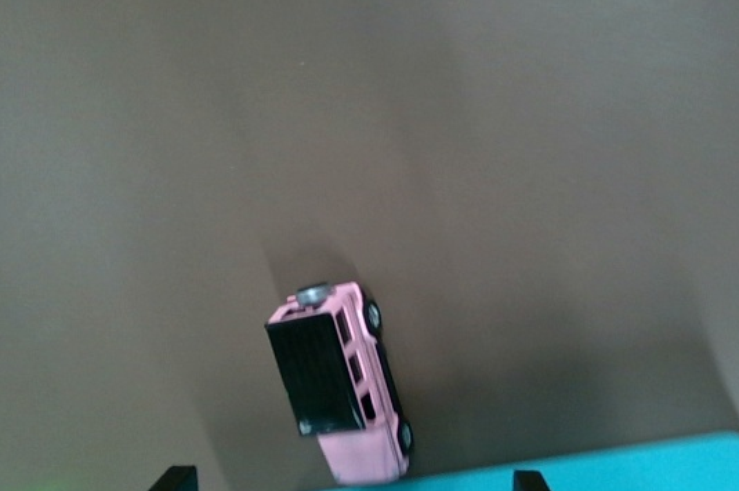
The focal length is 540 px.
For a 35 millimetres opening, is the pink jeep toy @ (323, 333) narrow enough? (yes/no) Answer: no
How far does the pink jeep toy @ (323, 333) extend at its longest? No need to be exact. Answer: 127 millimetres, roughly.
